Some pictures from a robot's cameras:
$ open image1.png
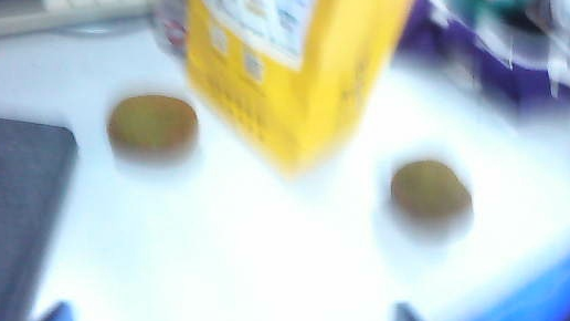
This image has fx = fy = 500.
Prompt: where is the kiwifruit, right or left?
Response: Right.

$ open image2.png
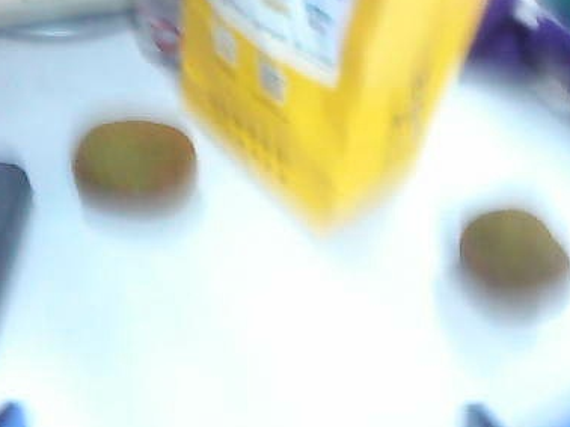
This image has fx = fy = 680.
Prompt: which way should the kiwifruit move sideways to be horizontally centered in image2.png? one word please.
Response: Left.

